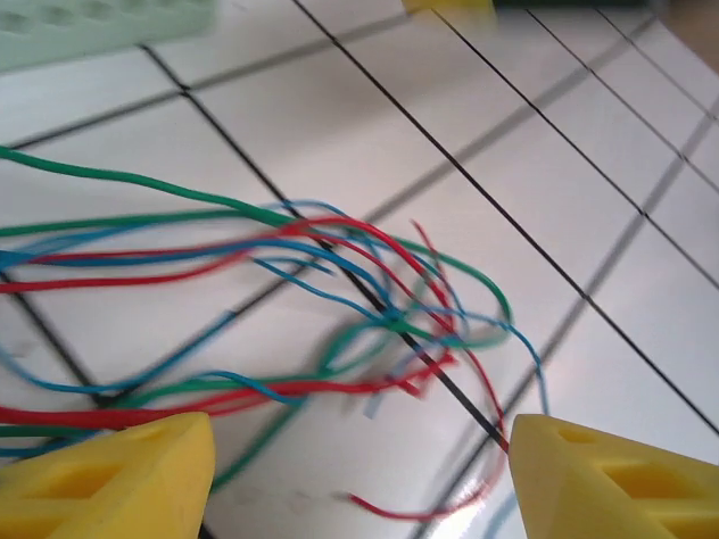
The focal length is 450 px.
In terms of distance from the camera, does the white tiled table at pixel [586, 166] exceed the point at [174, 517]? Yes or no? yes
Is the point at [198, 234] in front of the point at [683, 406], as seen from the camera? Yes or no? yes
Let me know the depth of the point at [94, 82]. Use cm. 18.9cm
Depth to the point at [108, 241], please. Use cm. 16.1cm
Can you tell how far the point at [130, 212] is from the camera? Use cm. 16.9cm
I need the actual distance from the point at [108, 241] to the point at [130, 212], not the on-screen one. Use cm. 1.5cm
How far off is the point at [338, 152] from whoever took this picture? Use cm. 22.0cm
